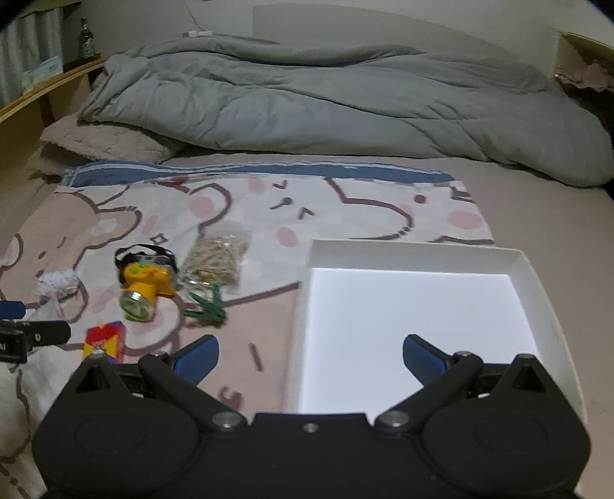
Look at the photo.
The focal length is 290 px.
Question: How far back from the lens is the rumpled grey duvet near column 326, row 100?
A. 23.2 centimeters B. 14.2 centimeters C. 38.0 centimeters D. 62.2 centimeters
Answer: D. 62.2 centimeters

Question: Does pixel column 449, row 198 appear closer to the camera than pixel column 104, row 261 in this picture?
A. No B. Yes
Answer: A. No

Question: Let me check the distance from the rumpled grey duvet near column 326, row 100 to the green clip near column 205, row 307.
A. 30.3 centimeters B. 57.6 centimeters
Answer: B. 57.6 centimeters

